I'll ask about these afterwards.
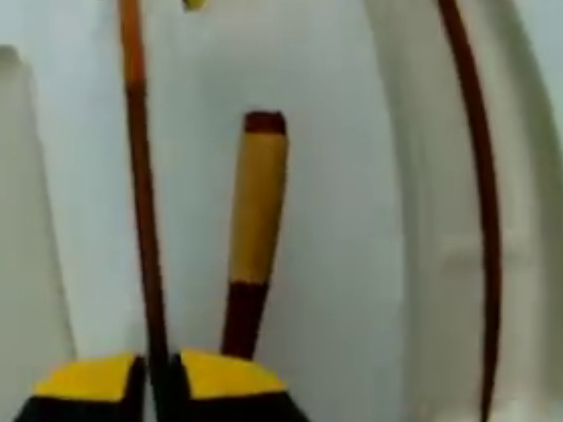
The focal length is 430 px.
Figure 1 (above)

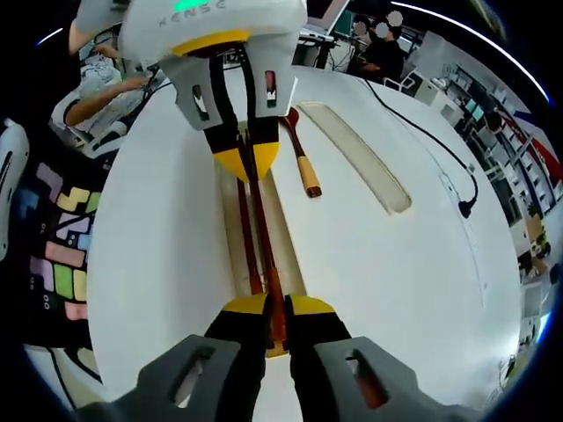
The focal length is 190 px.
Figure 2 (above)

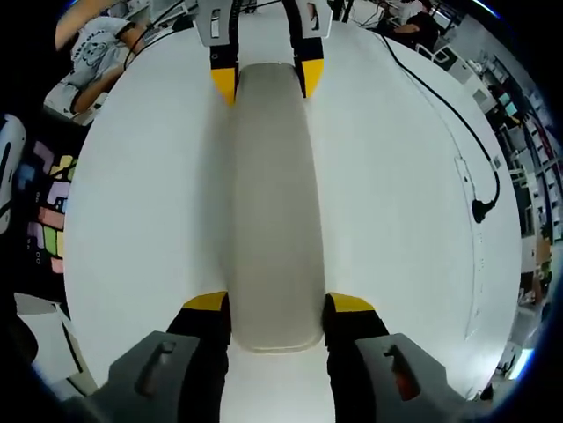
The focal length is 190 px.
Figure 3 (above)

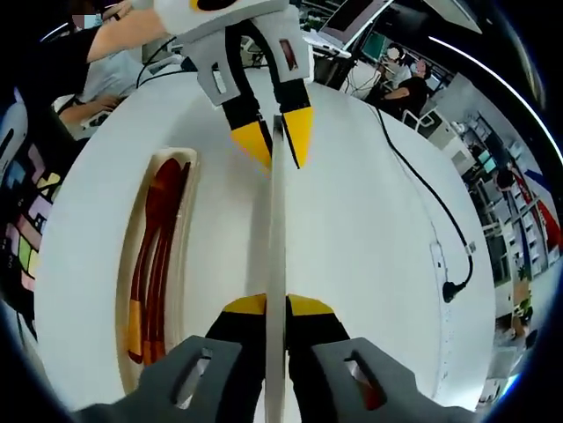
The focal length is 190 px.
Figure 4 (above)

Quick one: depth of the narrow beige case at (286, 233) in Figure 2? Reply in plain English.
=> Looks like 16.7 centimeters.
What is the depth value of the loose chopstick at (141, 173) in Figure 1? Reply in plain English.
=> I'd estimate 13.0 centimeters.
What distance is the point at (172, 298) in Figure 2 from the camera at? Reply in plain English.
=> Approximately 12.4 centimeters.
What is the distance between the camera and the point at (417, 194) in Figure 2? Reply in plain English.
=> About 22.5 centimeters from the camera.
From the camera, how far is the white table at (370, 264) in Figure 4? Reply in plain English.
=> 18.2 centimeters, roughly.
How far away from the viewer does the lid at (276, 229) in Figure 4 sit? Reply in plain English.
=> About 9.5 centimeters from the camera.
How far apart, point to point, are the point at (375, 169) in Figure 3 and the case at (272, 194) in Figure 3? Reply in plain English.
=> Just about 11.5 centimeters.
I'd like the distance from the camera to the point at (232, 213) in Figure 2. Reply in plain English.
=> It's roughly 17.0 centimeters from the lens.
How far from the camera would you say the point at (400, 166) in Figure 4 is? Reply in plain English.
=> Estimated at 31.4 centimeters.
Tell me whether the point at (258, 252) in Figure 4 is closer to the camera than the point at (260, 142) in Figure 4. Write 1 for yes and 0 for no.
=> 0
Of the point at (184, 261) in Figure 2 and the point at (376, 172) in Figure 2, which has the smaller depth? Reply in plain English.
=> That's the point at (184, 261) in Figure 2.
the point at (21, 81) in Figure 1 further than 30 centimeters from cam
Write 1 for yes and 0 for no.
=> 0
